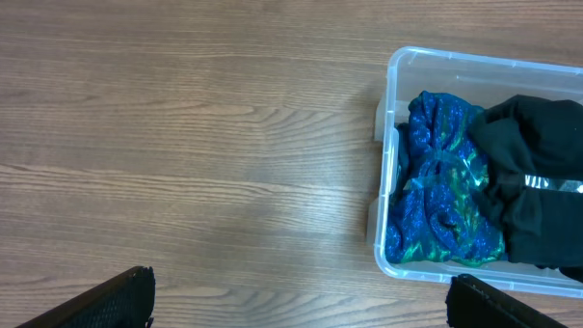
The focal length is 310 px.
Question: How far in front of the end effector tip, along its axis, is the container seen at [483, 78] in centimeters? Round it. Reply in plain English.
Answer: In the gripper's forward direction, the gap from the tips to the container seen at [483, 78] measures 36 centimeters.

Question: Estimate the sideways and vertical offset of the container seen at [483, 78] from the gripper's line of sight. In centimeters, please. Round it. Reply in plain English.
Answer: The alignment correction needed for the container seen at [483, 78] in the gripper frame is 24 centimeters to the right and 0 centimeters up.

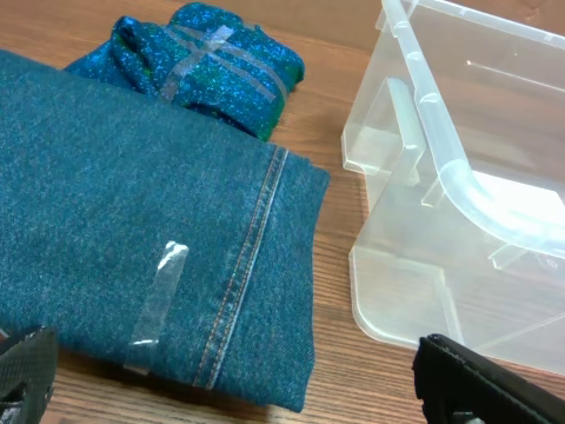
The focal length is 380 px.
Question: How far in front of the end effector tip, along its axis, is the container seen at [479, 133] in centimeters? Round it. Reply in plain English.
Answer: In the gripper's forward direction, the gap from the tips to the container seen at [479, 133] measures 32 centimeters.

